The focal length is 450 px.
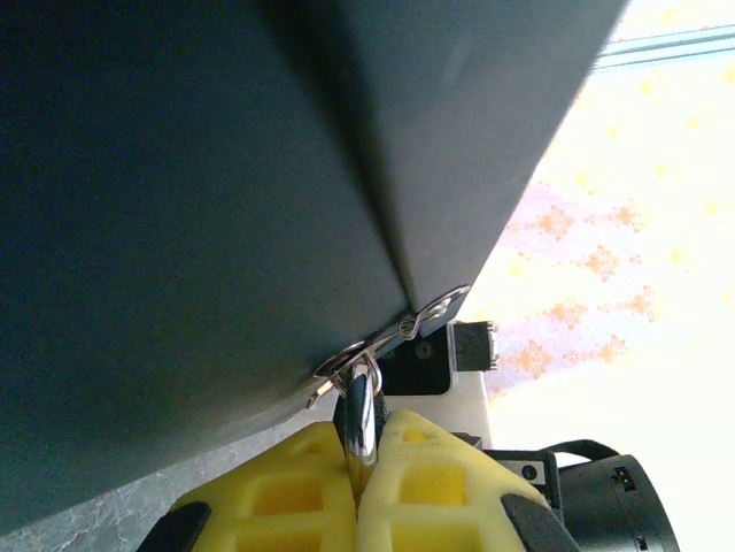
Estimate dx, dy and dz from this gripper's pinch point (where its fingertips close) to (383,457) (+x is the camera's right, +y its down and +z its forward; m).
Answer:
(0.002, -0.005, -0.019)

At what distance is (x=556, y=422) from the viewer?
2.245 ft

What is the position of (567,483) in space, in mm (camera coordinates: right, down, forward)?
(108, 108, 235)

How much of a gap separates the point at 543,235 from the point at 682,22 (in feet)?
1.249

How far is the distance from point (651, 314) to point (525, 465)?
0.627 meters

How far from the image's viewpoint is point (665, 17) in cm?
67.7

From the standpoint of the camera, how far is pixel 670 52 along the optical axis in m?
0.720

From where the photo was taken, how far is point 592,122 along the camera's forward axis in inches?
29.30

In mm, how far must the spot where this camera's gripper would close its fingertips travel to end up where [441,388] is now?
120

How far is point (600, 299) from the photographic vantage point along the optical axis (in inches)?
27.68

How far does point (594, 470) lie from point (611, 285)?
1.794 ft

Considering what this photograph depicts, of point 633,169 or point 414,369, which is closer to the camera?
point 414,369

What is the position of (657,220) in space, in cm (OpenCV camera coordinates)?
(46.8, -9.0, 70.8)

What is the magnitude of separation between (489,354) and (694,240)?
675 mm

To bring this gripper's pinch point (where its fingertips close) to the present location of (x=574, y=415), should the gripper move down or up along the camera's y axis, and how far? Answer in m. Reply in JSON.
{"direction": "down", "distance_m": 0.176}

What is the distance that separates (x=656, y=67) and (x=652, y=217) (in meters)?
0.256

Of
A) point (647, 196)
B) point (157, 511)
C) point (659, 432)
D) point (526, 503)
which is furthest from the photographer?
point (647, 196)

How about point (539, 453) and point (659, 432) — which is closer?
point (539, 453)

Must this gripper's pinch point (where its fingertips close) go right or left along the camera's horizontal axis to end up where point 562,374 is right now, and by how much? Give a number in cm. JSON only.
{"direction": "right", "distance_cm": 30.8}

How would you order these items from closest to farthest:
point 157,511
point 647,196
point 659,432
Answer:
1. point 157,511
2. point 659,432
3. point 647,196

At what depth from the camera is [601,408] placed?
67.9cm

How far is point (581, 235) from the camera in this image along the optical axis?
72.2 centimetres

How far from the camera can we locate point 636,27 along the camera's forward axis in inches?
27.25

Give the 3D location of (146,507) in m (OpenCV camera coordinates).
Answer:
(-0.086, 0.092, 0.179)

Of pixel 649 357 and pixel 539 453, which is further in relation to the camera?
pixel 649 357

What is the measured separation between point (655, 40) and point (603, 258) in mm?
356

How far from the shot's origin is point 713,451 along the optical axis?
2.134ft
